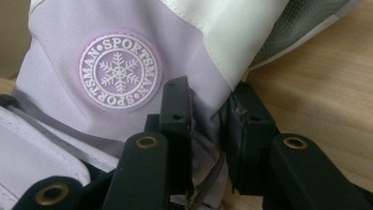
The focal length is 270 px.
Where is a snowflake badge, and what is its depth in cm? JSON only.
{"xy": [120, 70], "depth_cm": 8.6}
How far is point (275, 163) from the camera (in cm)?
6.8
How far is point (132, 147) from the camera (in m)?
0.07
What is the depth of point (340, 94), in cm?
12.5
